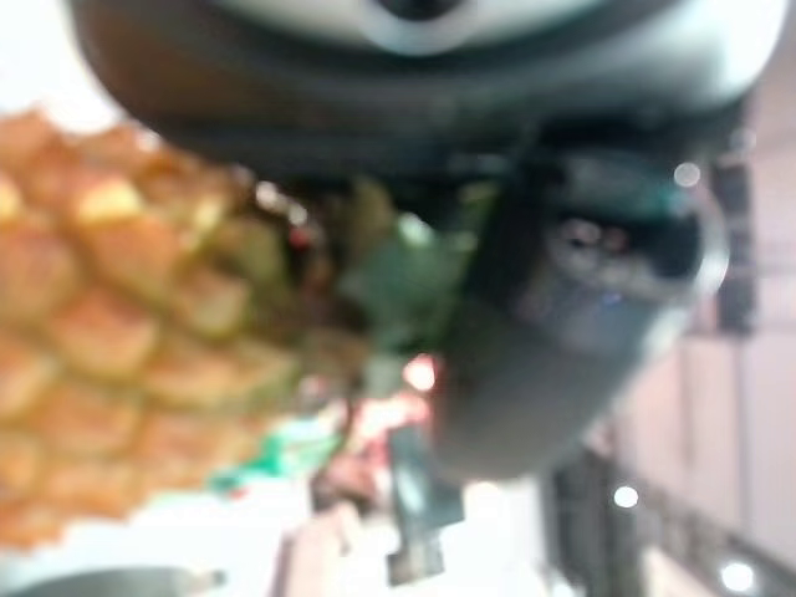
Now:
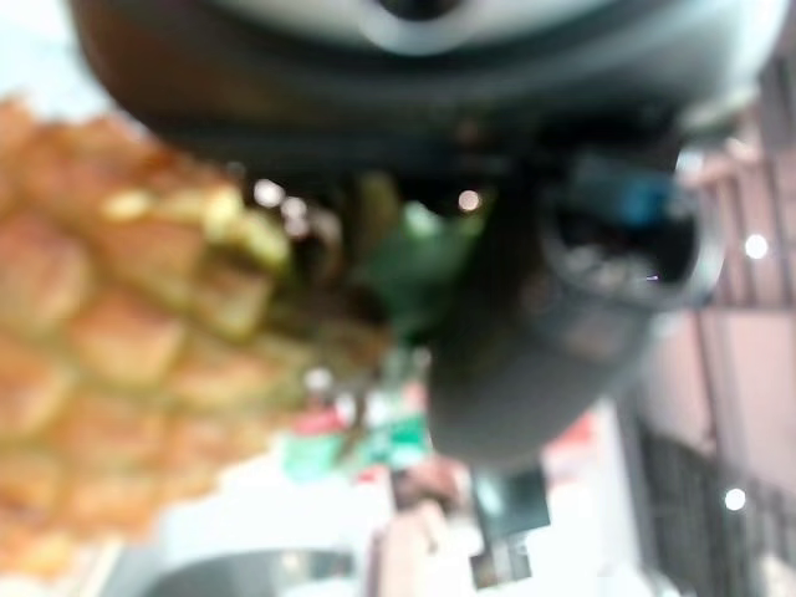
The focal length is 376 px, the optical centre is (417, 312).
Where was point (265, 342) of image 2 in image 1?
moved
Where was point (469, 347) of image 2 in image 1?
on the gripper
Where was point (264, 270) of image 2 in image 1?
moved
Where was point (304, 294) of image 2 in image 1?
moved
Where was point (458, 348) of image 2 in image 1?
on the gripper
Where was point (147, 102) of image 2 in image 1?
on the gripper
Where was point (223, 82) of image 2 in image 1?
on the gripper
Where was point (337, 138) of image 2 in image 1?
on the gripper
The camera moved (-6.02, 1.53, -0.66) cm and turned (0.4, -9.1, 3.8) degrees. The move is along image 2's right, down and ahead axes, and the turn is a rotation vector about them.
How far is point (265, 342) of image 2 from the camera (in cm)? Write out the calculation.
Same point in image 1: it moved, so can't triangulate
Estimated depth: about 8.0 cm
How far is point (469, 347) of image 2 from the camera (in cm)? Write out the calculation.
Same point in image 1: it moves with the camera, so can't triangulate
Estimated depth: about 6.6 cm
